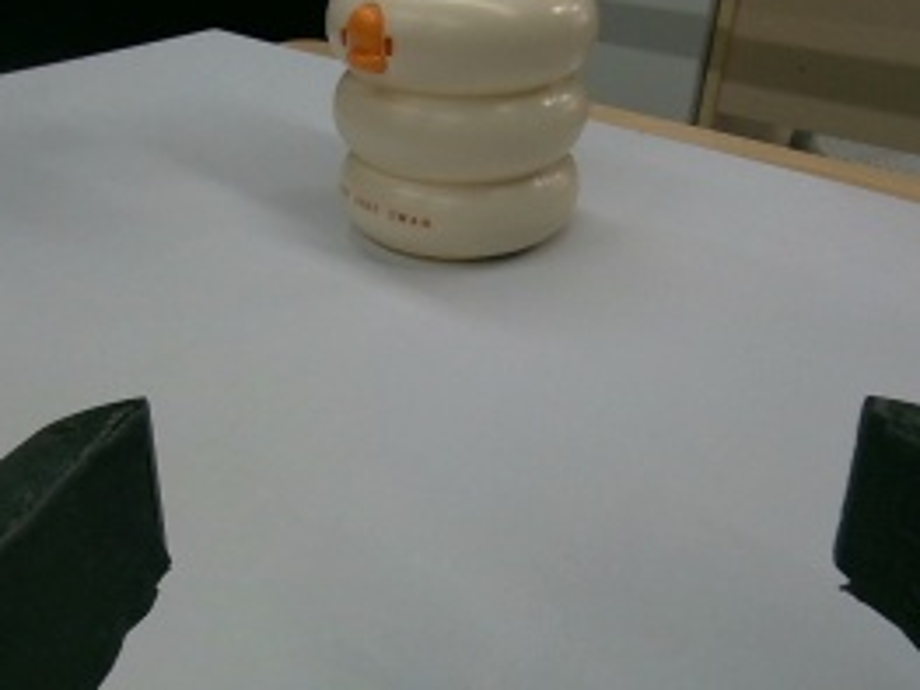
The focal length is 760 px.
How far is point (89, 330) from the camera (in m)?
0.267
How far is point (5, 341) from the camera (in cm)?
26.2
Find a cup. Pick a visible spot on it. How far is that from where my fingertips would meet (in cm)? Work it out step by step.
Where the fingertips would meet: at (492, 425), depth ≈ 11.2 cm
Cup: at (463, 99), depth ≈ 27.1 cm
Ahead = object depth − fingertip depth = 27.1 − 11.2 = 15.9 cm
Right of the fingertips ≈ 0.2 cm
Down from the fingertips ≈ -10.7 cm
Total distance = √(ahead² + right² + down²) = √(15.9² + 0.2² + (-10.7)²) = 19.2 cm
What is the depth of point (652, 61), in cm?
144.0
